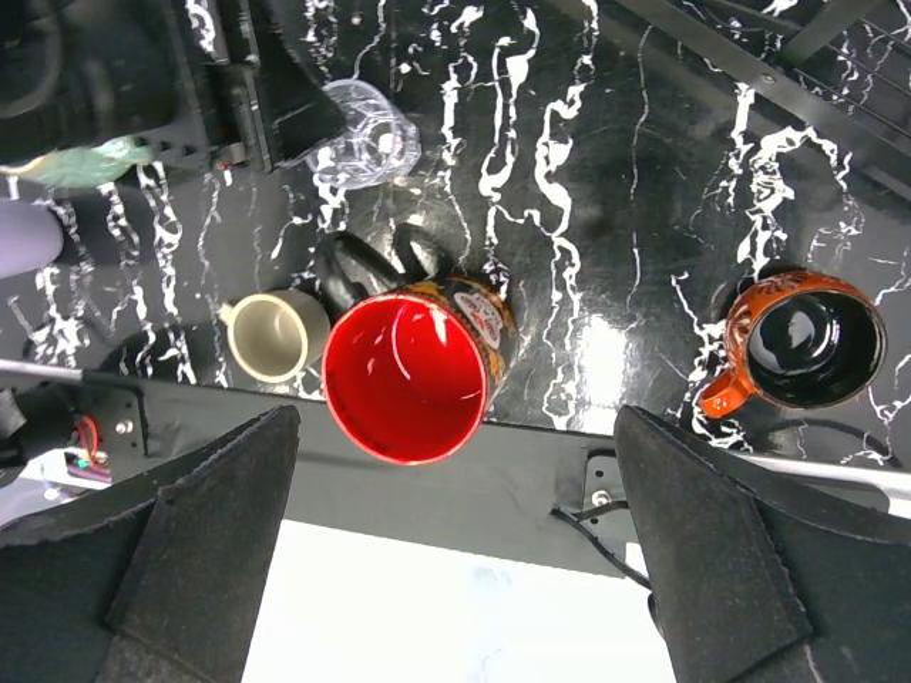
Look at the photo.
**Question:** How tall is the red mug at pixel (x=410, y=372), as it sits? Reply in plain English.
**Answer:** In this pose, the height of the red mug at pixel (x=410, y=372) is 11.3 cm.

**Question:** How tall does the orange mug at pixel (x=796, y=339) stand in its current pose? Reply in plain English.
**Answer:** The orange mug at pixel (x=796, y=339) stands 5.9 cm high.

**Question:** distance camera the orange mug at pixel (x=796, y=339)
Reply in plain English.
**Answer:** The orange mug at pixel (x=796, y=339) appears at a camera distance of 36.0 cm.

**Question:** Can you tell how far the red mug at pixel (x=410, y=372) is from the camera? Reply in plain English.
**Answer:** The distance from the camera to the red mug at pixel (x=410, y=372) is 40.4 cm.

